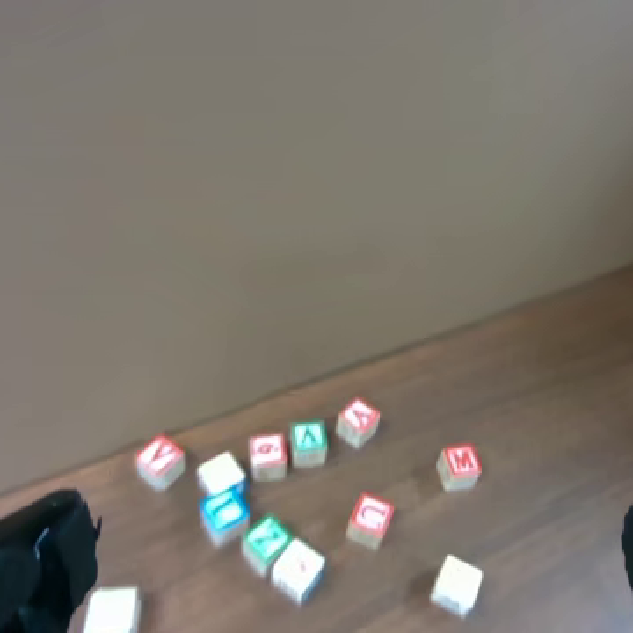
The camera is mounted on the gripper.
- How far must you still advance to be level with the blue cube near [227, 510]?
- 281mm in the pointing direction.
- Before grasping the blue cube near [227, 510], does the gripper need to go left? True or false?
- true
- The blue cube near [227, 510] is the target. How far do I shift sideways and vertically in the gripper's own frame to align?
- You'd move 117mm to the left and 278mm down.
